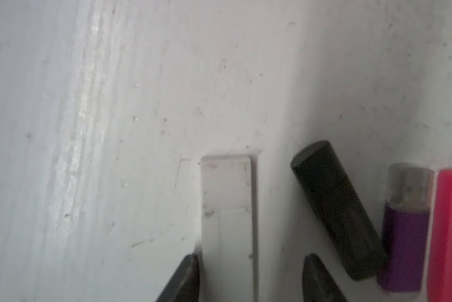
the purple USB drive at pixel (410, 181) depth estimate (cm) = 10
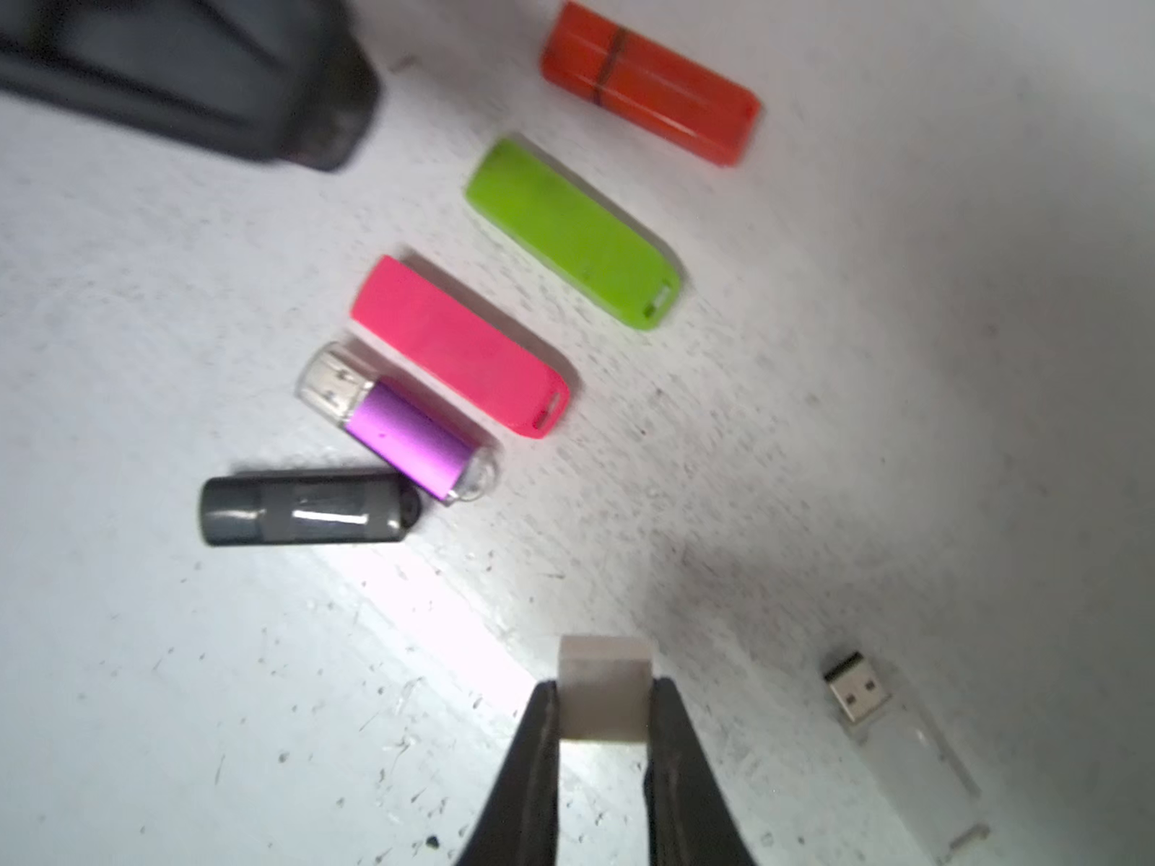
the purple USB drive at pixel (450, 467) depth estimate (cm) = 12
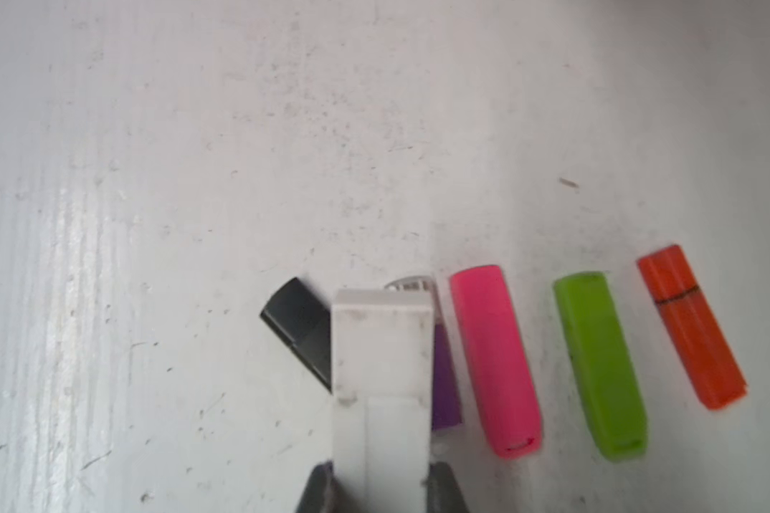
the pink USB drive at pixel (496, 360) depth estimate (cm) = 16
